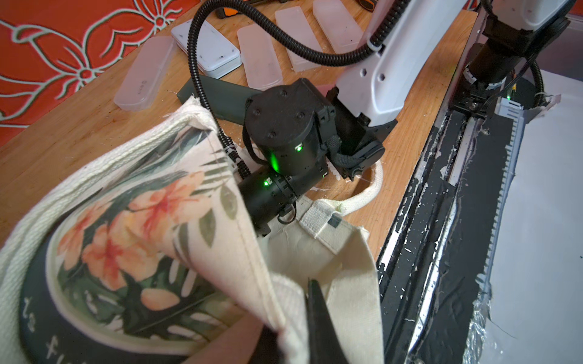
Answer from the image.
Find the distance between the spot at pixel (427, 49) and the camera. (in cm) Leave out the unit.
16.6

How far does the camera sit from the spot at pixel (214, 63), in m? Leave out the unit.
0.432

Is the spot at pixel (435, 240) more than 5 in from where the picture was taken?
yep

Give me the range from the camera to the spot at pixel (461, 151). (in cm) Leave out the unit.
34.4

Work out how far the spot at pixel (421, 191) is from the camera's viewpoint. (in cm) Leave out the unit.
31.9

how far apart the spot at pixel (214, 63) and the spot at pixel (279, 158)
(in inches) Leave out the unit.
14.7

